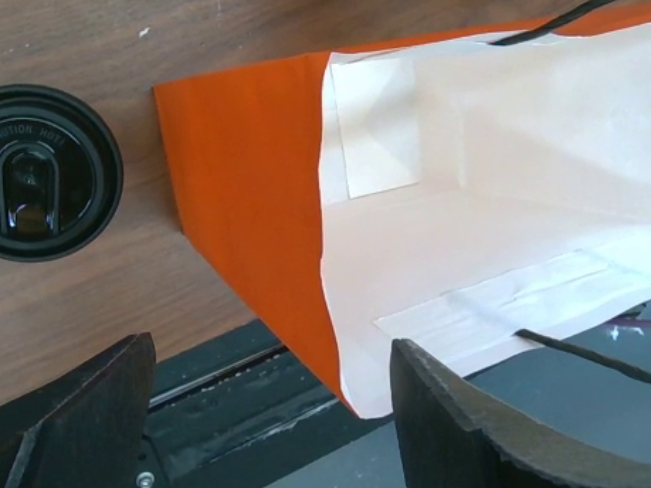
<question>Give the depth of the round black lid at (26, 173) relative to the camera. (Unit: cm) Number only.</question>
<answer>26.1</answer>
<question>Distance to the spot at (429, 27) exceeds distance to the spot at (638, 98) by how much in cm? Number only.</question>
<answer>18.3</answer>
<question>which one closer to camera, the spot at (230, 220) or the spot at (176, 416)?</question>
<answer>spot at (230, 220)</answer>
<question>Which object lies further away from the lens, the spot at (453, 170) or the spot at (555, 359)?</question>
<answer>spot at (555, 359)</answer>
<question>What distance separates the spot at (271, 441) from the camera in cm? Number only.</question>
<answer>46.8</answer>
<question>How far do you reckon the spot at (555, 359) is from the round black lid at (26, 173) in cm? Number only.</question>
<answer>53.5</answer>
<question>Could you tell me how far apart the spot at (453, 170) and the spot at (429, 27) really are in cm? Number only.</question>
<answer>12.2</answer>
